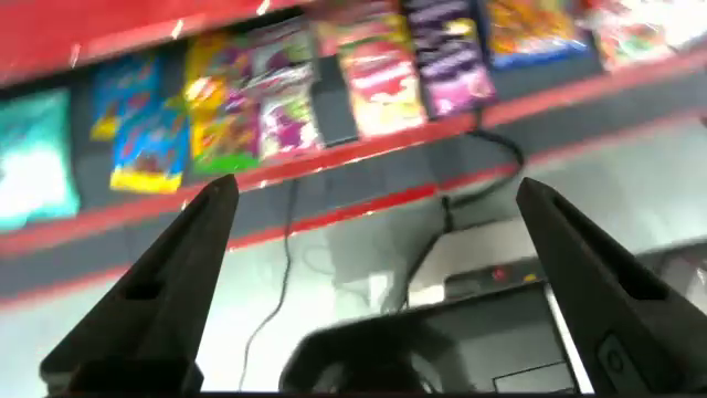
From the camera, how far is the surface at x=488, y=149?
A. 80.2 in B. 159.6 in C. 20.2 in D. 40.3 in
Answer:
D
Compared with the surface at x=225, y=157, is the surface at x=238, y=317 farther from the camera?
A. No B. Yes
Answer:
B
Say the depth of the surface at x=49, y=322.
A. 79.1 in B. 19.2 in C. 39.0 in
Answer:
C
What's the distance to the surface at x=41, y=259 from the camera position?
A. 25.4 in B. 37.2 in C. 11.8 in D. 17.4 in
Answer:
B
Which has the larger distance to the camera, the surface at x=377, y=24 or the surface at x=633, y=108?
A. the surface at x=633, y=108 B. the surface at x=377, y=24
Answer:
A
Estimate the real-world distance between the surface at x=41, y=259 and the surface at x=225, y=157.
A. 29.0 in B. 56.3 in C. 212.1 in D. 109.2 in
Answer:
A
